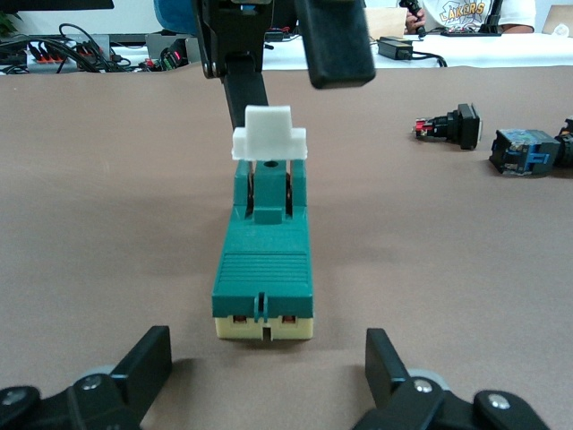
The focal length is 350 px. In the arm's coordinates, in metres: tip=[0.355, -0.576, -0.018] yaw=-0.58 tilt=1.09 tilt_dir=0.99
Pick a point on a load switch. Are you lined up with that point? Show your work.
Load switch: at (263, 269)
Going straight down, the gripper lands at: (267, 350)
Offset right in the image ≈ -0.002 m
Offset up in the image ≈ 0.016 m
Image right, in the arm's axes = (cos(yaw), sin(yaw)) = (cos(-0.58), sin(-0.58)) = (0.836, -0.548)
Image up, in the arm's axes = (-sin(yaw), cos(yaw)) = (0.548, 0.836)
Move = offset right × image right + offset up × image up = -0.002 × (0.836, -0.548) + 0.016 × (0.548, 0.836) = (0.007, 0.014) m
New position = tip + move = (0.355, -0.576) + (0.007, 0.014) = (0.362, -0.562) m
Distance to move = √(0.007² + 0.014²) = 0.016 m
Lined up (within 0.02 m)? 0.016 < 0.02, so yes
